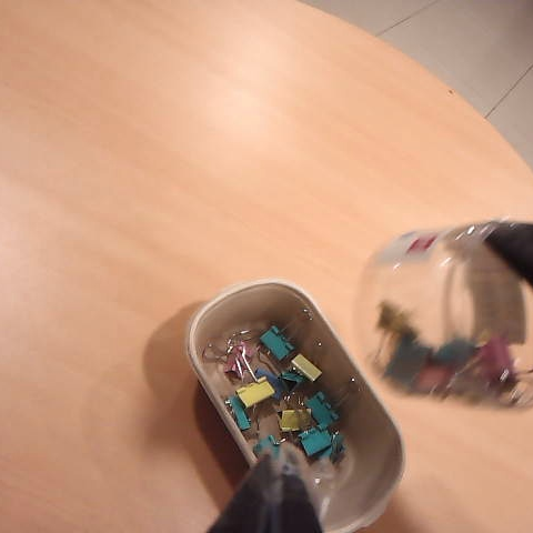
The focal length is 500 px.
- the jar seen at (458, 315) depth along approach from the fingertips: 0.164 metres.
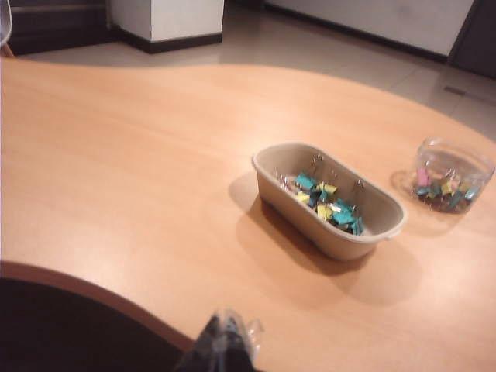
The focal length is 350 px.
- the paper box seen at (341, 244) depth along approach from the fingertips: 0.214 metres.
